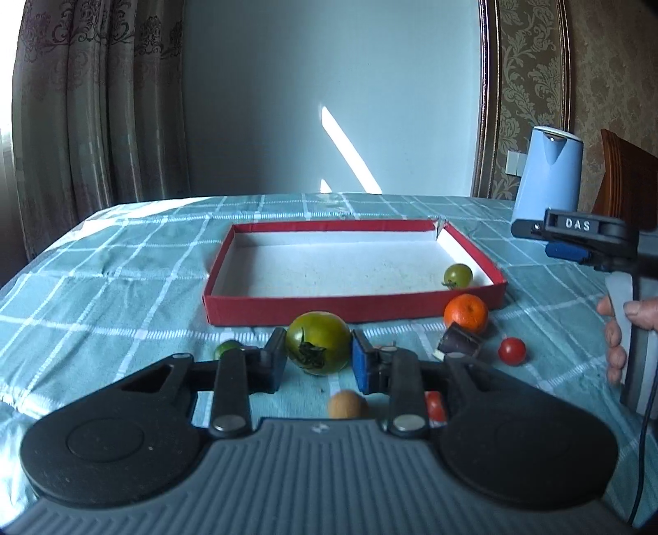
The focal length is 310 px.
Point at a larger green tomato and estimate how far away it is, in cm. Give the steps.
Location: (318, 338)
Edge pixels: (318, 311), (318, 375)
Span in the image = 375 - 311 = 64 px
Physical span ≈ 3.1 cm
Distance from the camera = focal length × physical span / span in the image = 310 × 3.1 / 64 = 15.0 cm
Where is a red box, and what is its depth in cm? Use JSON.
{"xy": [369, 270], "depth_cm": 37.8}
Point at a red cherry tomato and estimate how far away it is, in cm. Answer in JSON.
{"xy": [513, 348], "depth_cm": 22.3}
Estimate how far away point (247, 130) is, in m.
1.174
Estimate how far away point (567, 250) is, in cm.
20.8
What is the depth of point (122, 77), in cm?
72.9
